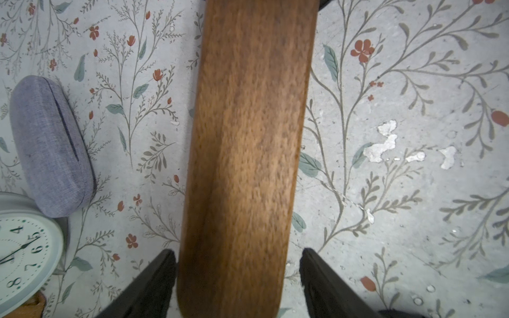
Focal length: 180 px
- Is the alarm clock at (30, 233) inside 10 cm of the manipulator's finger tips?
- No.
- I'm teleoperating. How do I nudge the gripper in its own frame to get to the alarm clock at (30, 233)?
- Left by 21.5 cm; down by 5.9 cm; forward by 6.6 cm.
